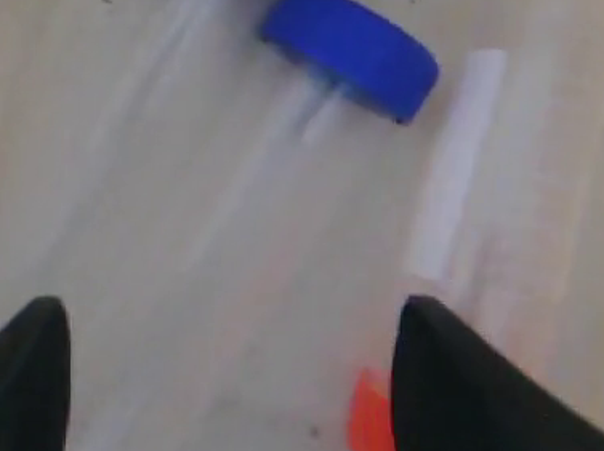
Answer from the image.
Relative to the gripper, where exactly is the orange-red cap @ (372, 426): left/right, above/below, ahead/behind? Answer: Right by 2.8 cm, down by 3.8 cm and forward by 2.9 cm
